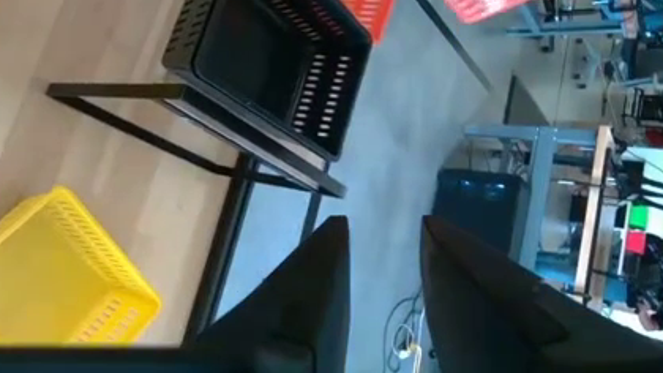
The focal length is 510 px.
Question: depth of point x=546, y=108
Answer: Depth: 309.5 centimetres.

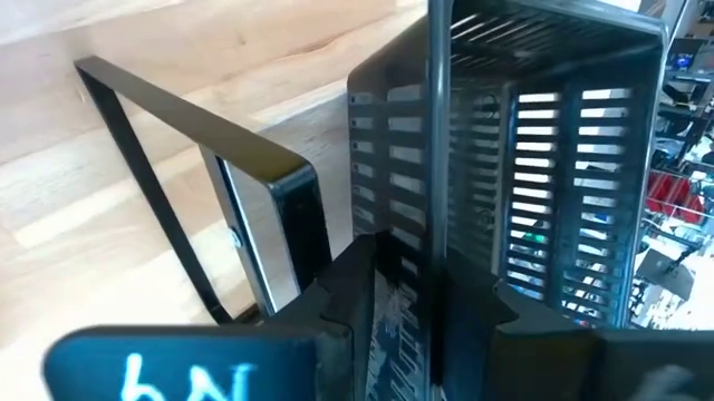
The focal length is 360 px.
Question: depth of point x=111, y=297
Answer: Depth: 23.6 centimetres.

